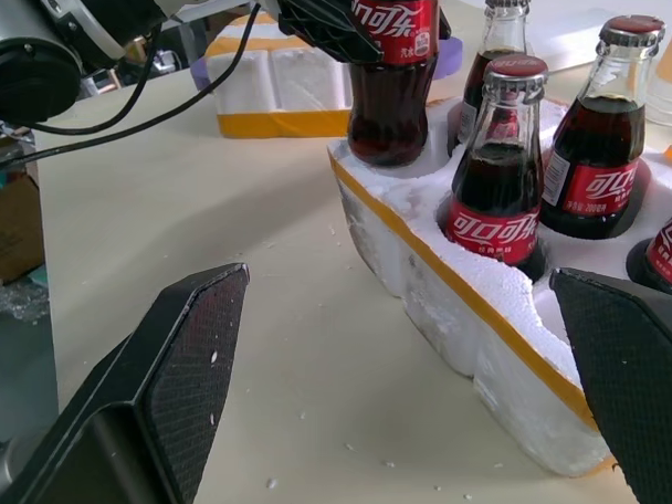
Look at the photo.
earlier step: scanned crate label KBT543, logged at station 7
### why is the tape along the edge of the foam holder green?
it's not green, it's yellow-orange

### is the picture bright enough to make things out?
yes, it's well lit

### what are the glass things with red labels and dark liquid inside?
bottles

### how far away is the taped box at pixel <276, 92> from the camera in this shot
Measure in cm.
Approx. 49.2 centimetres.

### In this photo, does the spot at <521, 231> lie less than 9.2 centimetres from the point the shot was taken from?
No.

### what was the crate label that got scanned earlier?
KBT543

